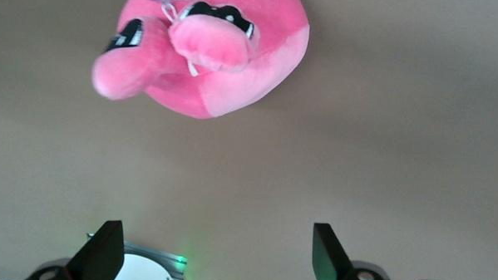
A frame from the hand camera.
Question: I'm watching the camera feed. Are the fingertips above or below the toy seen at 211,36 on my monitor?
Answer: Below.

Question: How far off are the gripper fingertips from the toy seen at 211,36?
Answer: Approx. 10.6 centimeters.

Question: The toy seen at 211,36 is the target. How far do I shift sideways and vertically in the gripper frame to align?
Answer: 0.7 centimeters to the left and 10.0 centimeters up.

